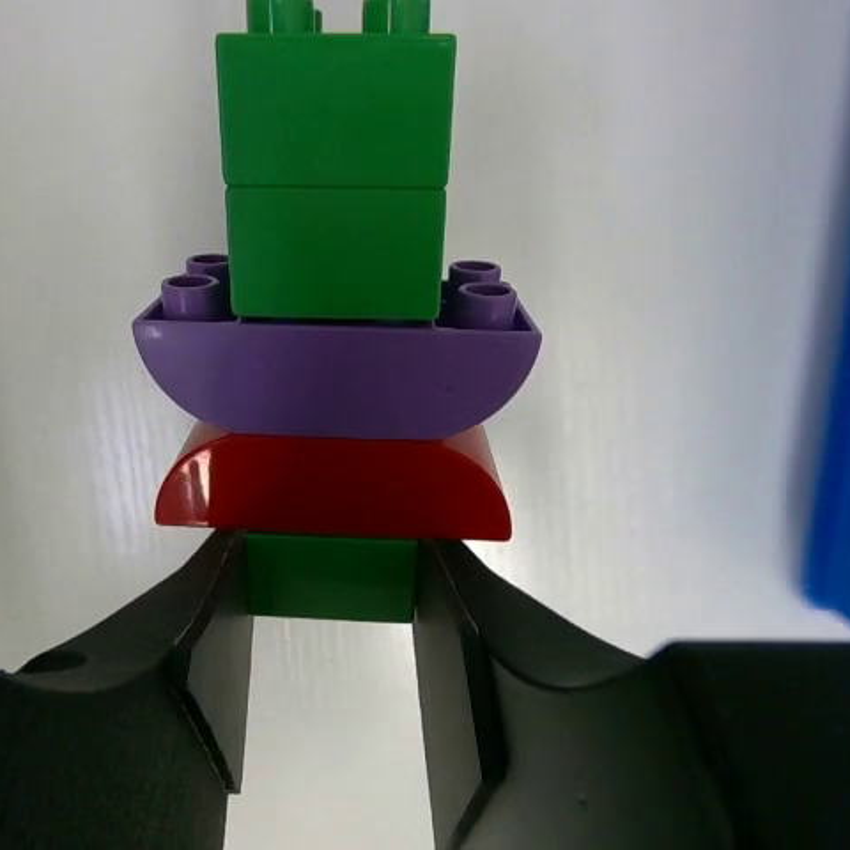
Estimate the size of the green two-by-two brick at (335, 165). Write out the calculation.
Actual size: about 3.7 cm
Edge pixels: (335, 34), (335, 319)
Size in the image = 319 - 34 = 285 px
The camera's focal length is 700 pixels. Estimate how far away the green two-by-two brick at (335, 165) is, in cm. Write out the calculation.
Distance from the camera = focal length * actual size / size in the image = 700 * 3.7 / 285 = 9.1 cm
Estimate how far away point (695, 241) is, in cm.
23.2
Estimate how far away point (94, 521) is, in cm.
25.8
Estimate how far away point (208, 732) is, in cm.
8.7
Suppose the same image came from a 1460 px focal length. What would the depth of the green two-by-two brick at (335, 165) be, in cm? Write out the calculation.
Distance from the camera = focal length * actual size / size in the image = 1460 * 3.7 / 285 = 19.0 cm
